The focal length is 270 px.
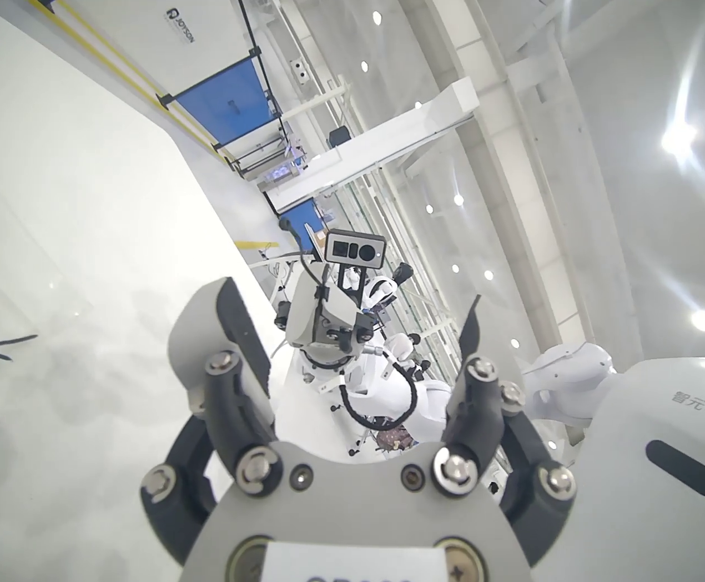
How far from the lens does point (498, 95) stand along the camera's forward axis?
3.274 m

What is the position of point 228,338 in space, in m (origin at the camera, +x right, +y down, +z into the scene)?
(-0.041, 0.016, 0.088)

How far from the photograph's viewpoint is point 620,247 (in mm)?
2875

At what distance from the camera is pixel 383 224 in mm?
5943

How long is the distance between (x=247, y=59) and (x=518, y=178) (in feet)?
11.716

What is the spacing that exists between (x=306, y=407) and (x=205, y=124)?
11.281 ft

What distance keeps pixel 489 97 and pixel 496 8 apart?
93.8cm

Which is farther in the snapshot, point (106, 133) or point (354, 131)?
point (354, 131)

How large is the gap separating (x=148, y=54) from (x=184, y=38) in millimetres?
317

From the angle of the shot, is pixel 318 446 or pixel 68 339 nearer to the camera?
pixel 68 339

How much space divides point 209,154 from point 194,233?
3.760 meters

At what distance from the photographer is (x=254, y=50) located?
2.479 metres

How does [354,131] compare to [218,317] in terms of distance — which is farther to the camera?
[354,131]

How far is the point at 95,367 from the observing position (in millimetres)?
196

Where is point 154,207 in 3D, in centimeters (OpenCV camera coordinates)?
(-29.7, -12.5, 39.1)

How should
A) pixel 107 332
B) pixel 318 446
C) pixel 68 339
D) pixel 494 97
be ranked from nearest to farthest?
pixel 68 339 < pixel 107 332 < pixel 318 446 < pixel 494 97

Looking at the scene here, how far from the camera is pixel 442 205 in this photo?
5130mm

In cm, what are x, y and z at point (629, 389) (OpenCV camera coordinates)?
(33.2, 11.9, 28.8)

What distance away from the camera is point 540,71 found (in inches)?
107.43

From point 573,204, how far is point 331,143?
4.048 metres

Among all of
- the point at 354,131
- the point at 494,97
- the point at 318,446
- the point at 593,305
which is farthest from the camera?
the point at 354,131

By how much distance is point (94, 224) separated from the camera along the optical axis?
0.263 m

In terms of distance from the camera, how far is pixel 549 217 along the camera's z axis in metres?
3.686
